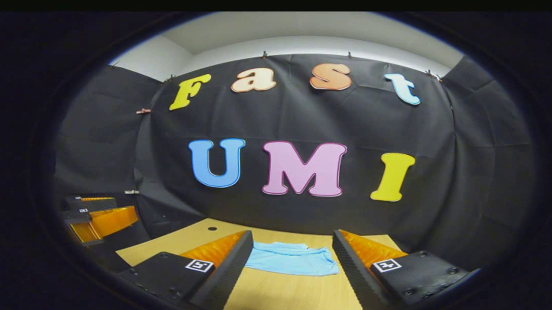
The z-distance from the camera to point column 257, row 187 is 30 inches.
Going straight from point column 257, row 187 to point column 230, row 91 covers 23 inches.
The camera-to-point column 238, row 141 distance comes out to 30 inches.
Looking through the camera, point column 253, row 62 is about 32 inches away.
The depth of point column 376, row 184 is 25 inches.
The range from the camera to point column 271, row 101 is 29 inches.
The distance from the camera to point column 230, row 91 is 31 inches.
